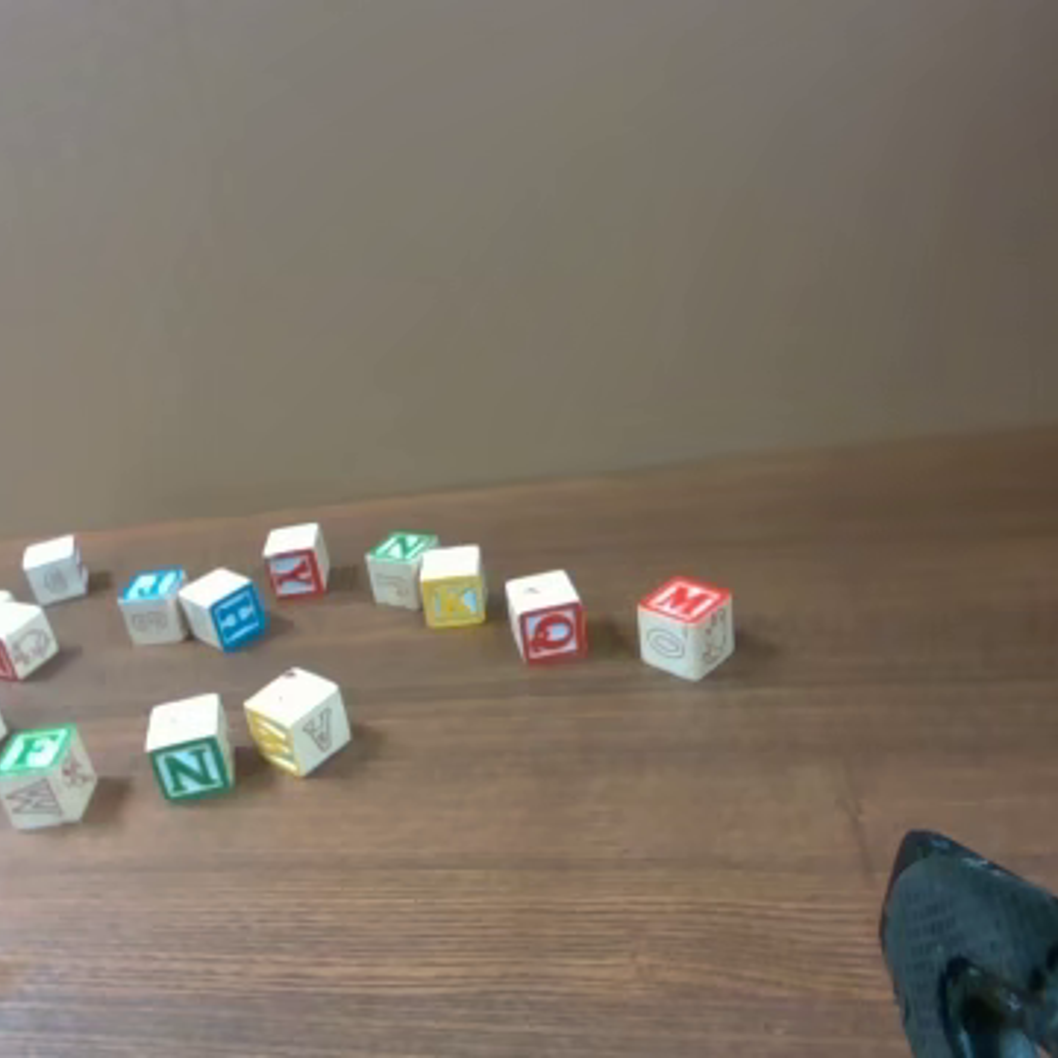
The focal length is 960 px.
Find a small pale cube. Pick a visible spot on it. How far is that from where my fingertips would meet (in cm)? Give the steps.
Where the fingertips would meet: at (423, 876), depth ≈ 9.5 cm
Small pale cube: at (189, 745), depth ≈ 38.6 cm
Forward = object depth - fingertip depth = 38.6 - 9.5 = 29.1 cm
Right of the fingertips ≈ -9.6 cm
Down from the fingertips ≈ 5.4 cm
Distance = √(forward² + right² + down²) = √(29.1² + (-9.6)² + 5.4²) = 31.1 cm
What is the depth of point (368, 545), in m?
0.583
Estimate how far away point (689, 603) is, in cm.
40.7
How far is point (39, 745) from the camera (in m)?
0.398
